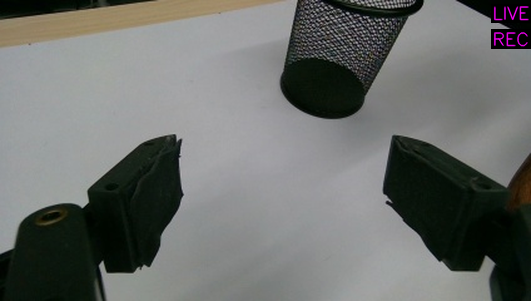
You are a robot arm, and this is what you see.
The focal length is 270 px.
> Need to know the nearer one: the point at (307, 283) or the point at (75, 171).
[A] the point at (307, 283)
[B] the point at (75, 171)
[A]
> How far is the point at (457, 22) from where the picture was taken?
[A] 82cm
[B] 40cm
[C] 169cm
[B]
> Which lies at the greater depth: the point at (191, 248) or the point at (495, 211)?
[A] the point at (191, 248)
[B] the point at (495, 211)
[A]
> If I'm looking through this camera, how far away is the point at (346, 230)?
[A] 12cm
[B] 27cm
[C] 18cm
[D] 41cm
[C]
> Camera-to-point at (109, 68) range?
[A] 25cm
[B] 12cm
[A]
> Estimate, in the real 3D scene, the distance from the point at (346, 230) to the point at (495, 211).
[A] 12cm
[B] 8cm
[A]
